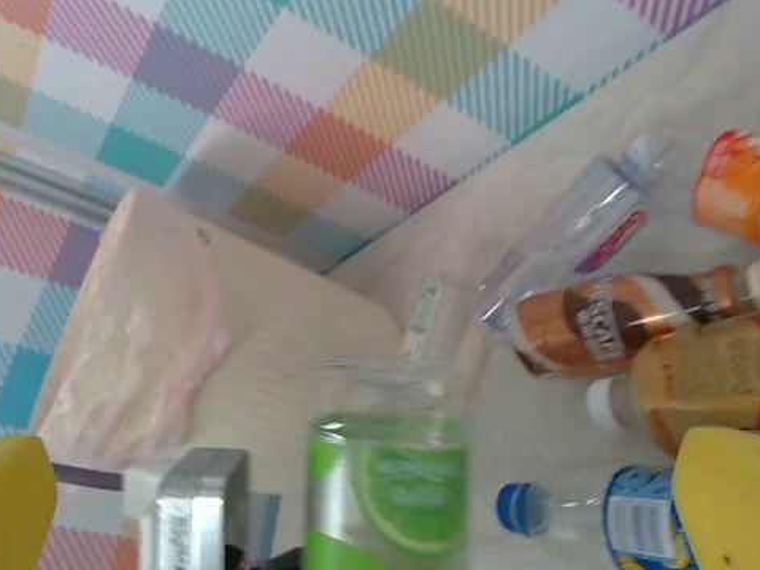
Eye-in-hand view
(1) Need to move the gripper away from the orange bottle located at (748, 189) — which way sideways should it go?
Solution: left
(2) Which horizontal direction in the frame should the gripper slide to line up with the brown bottle located at (630, 313)?
Solution: right
(3) Assuming the blue-capped bottle located at (611, 513) does not move, does the gripper need to slide leftward to line up with it?
Solution: No.
(4) The blue-capped bottle located at (611, 513) stays where it is. Does the orange bottle located at (748, 189) need to move up or down in the image to get there?
Solution: down
(5) If the gripper moves 10 centimeters straight forward, do its fingertips overshoot the position level with the orange bottle located at (748, 189)?
Solution: No.
